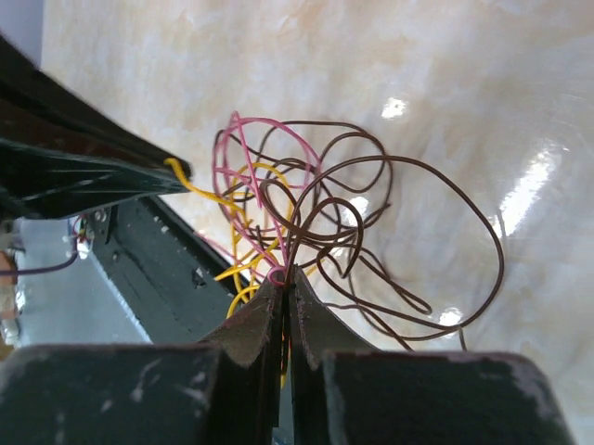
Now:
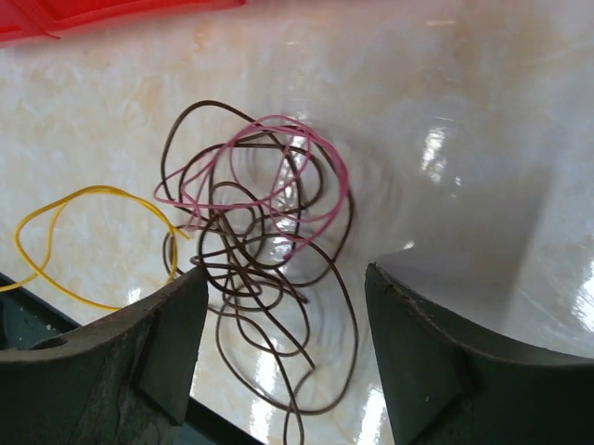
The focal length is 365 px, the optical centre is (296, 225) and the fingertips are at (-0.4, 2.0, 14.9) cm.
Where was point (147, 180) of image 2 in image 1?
[285, 93]
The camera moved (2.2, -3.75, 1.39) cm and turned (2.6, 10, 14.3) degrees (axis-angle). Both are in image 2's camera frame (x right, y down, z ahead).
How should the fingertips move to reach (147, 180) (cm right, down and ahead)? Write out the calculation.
Match in image 1: (285, 93)
Lens distortion: small
Corrected for the turn = (285, 93) rotated by (-2.6, -10, -14.3) degrees = (191, 123)
Parallax in y = 123 - 180 = -57 px
Pixels from centre = 123 - 225 = -102 px
Depth = (focal length * move down - pixels from centre * move ahead) / parallax = (365 * (-3.75) - (-102) * 1.39) / (-57) = (-1368.75 - (-141.78)) / (-57) = -1226.97 / (-57) = 21.5 cm
Right of the camera = (x - centre x) * depth / focal length = (147 - 296) * 21.5 / 365 = -8.8 cm
Down from the camera = (y - centre y) * depth / focal length = (180 - 225) * 21.5 / 365 = -2.7 cm
From the fingertips = (right, down, depth) - fingertips = (-8.8, -2.7, 21.5) - (-0.4, 2.0, 14.9) = (-8.4, -4.7, 6.6) cm
Would the fingertips close on that exact spot? no
